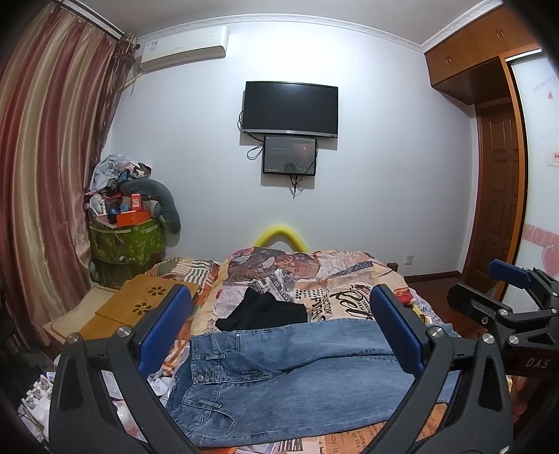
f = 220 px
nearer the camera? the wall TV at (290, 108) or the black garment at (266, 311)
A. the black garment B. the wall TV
A
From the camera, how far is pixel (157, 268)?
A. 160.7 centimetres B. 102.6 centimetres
B
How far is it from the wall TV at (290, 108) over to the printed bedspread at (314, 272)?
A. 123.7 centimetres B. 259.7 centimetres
A
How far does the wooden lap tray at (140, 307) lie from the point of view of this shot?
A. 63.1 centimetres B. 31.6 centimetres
A
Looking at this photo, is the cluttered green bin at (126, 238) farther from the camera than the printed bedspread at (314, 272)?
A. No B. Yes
B
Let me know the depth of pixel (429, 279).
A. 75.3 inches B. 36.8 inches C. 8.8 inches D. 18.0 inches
A
